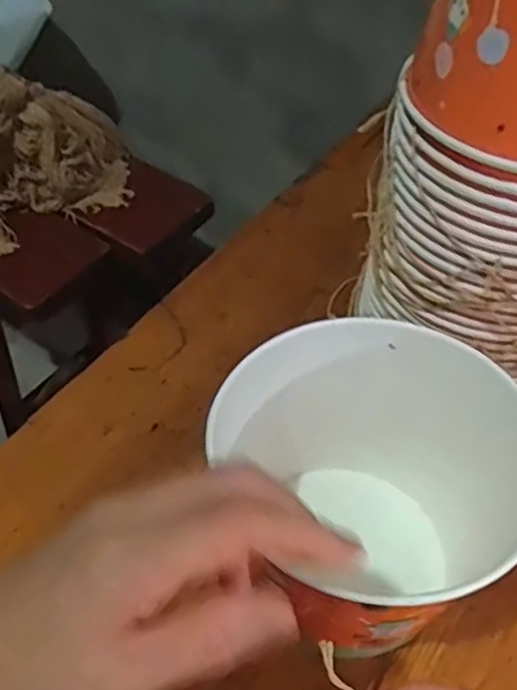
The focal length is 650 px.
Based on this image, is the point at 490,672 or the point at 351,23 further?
the point at 351,23

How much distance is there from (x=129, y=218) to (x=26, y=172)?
0.493 ft

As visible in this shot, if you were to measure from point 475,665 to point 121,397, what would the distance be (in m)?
0.315

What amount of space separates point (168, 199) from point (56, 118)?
7.05 inches

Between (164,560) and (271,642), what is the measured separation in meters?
0.045

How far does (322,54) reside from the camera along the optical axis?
0.958m

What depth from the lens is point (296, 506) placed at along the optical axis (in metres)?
0.211

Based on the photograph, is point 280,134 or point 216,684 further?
point 280,134

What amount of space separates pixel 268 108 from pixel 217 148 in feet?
0.324

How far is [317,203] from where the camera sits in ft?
2.192

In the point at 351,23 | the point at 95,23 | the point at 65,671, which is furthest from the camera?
the point at 95,23

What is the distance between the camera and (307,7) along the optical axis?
93.1 cm

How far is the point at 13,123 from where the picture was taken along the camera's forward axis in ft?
2.936

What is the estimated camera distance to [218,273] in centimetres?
58.5

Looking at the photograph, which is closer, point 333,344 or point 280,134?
point 333,344

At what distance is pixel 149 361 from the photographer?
0.535m

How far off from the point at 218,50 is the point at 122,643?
0.944 meters

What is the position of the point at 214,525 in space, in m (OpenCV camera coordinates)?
(-0.014, 0.058, 0.202)

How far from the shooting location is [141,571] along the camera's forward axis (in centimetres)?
19.5

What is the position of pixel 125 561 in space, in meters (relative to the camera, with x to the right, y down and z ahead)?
(-0.042, 0.069, 0.196)

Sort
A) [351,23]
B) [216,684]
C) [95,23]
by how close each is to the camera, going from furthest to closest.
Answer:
[95,23]
[351,23]
[216,684]

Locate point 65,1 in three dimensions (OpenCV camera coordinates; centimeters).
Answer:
(-27.6, -47.1, 101.2)

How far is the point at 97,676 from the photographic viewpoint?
0.641 feet
